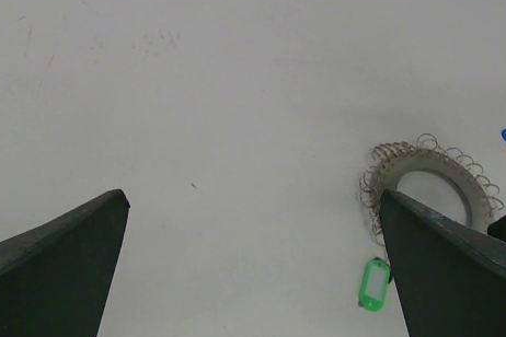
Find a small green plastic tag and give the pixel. (374,286)
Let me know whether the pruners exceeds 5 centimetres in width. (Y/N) no pruners in this image
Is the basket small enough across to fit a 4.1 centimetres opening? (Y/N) not visible
